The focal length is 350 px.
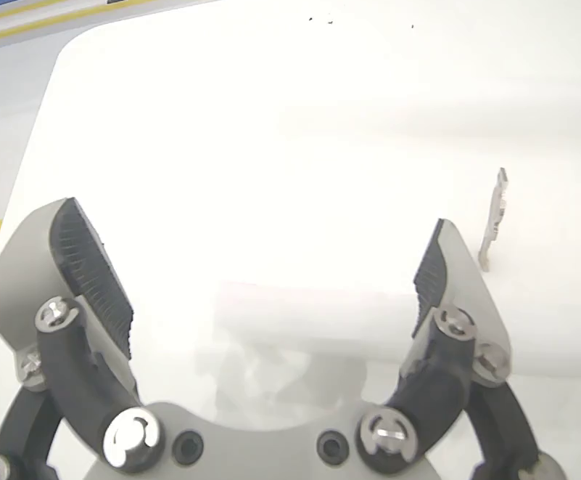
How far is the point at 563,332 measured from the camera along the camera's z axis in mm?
164

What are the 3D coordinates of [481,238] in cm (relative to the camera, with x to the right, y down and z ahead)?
(9.9, -0.1, 18.8)

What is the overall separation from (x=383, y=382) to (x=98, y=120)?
27.4cm

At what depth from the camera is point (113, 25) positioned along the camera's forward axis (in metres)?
0.332

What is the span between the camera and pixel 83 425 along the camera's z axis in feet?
0.221

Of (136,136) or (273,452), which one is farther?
(136,136)

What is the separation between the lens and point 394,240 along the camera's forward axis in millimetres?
188

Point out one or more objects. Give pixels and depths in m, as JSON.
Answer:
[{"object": "thin key", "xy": [495, 219], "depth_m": 0.185}]

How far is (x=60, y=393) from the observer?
70mm

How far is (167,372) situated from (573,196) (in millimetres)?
235

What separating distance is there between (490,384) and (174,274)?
0.515 feet

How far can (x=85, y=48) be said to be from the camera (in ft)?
1.039

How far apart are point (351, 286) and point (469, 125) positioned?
13.0 centimetres

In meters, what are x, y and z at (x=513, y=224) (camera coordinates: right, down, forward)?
(0.118, -0.009, 0.191)

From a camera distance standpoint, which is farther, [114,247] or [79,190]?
[79,190]

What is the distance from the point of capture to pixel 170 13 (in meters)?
0.338

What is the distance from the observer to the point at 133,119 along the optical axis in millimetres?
262

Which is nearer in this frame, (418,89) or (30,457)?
(30,457)
